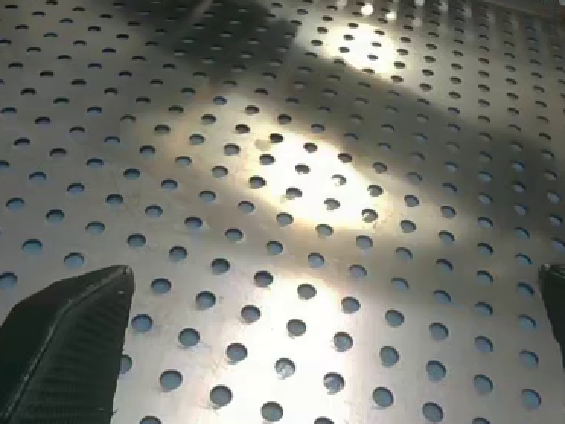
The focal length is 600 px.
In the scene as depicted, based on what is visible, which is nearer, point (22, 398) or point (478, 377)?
point (22, 398)

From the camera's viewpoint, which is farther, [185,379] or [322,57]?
[322,57]

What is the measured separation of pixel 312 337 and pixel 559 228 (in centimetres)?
12.5

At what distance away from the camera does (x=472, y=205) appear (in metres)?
0.248

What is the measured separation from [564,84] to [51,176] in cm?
27.9

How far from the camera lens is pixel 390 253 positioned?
0.724 feet

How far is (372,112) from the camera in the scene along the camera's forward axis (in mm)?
285

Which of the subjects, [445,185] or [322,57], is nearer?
[445,185]

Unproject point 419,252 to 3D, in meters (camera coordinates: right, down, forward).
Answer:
(0.051, 0.015, 0.223)

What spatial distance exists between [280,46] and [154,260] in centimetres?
16.0

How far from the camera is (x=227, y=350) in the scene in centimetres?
18.2

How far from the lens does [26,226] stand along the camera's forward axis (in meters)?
0.206

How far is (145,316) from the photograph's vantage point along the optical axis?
187mm

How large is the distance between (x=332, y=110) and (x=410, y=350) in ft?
0.427

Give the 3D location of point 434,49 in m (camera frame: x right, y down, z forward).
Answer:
(0.086, -0.092, 0.344)

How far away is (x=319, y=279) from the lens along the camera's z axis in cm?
20.6

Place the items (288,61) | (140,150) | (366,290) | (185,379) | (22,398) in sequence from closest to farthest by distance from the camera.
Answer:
(22,398)
(185,379)
(366,290)
(140,150)
(288,61)

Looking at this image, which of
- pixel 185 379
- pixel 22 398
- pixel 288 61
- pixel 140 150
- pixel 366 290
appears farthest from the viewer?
pixel 288 61

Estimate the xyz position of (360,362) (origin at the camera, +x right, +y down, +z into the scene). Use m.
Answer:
(0.024, 0.047, 0.184)

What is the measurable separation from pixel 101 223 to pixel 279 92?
11.4cm

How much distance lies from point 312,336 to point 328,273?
0.027 m

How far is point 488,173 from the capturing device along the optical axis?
0.267 meters

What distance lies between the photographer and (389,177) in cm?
25.3
